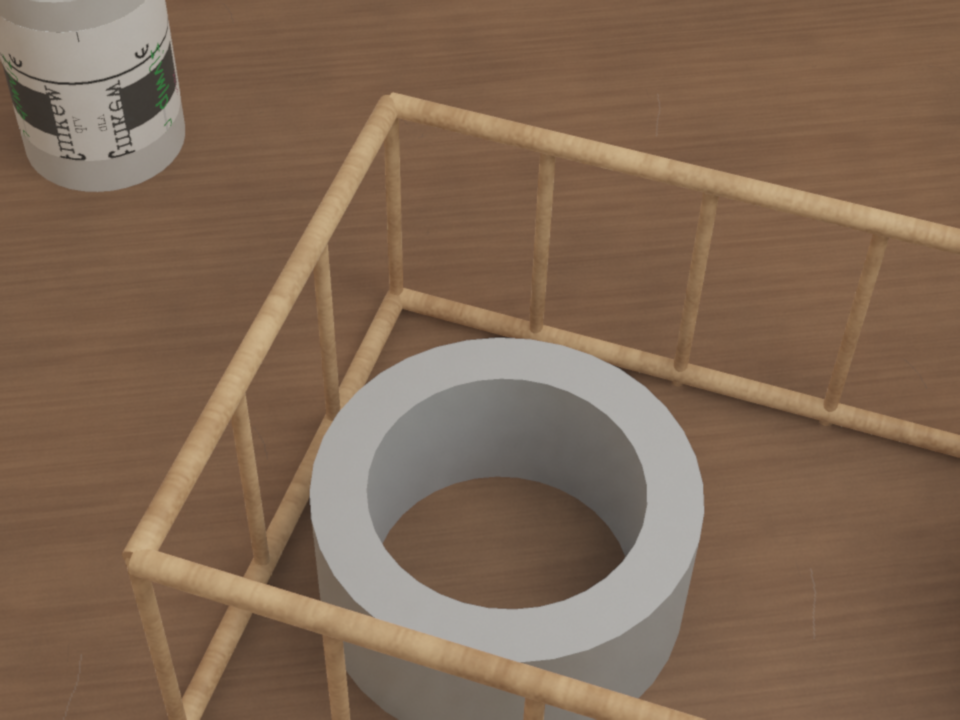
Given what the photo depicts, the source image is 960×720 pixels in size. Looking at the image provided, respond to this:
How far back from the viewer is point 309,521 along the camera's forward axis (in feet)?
1.610

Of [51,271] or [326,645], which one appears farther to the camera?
[51,271]

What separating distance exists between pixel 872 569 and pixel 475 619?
136mm

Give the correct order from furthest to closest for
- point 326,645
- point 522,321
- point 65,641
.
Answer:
point 522,321
point 65,641
point 326,645

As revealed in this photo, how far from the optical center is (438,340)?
53.7 cm

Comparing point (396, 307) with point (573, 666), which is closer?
point (573, 666)

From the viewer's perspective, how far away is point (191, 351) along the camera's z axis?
0.532 metres

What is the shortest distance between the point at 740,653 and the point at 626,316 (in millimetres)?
130

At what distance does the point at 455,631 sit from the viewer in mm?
413

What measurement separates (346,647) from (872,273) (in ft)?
0.594

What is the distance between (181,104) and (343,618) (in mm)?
285

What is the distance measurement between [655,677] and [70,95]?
271 millimetres

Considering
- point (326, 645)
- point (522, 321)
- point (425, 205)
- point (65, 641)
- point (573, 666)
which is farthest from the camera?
point (425, 205)

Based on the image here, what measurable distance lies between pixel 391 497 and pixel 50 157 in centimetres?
19.0

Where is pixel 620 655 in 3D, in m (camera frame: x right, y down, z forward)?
(0.036, 0.077, 0.422)

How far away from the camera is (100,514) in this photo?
19.32 inches

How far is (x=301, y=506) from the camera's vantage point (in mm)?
487

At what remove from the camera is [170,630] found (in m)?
0.466

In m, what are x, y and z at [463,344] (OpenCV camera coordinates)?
(-0.005, -0.004, 0.473)

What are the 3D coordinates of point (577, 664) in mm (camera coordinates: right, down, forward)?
(25, 77, 414)

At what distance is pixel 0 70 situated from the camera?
619mm

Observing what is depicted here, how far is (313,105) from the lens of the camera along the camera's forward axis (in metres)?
0.609
